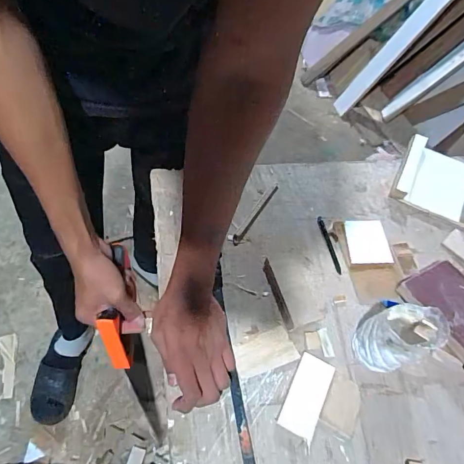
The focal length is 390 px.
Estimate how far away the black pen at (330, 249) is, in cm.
59.6
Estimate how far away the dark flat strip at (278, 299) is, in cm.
54.9
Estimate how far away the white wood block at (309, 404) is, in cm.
48.0
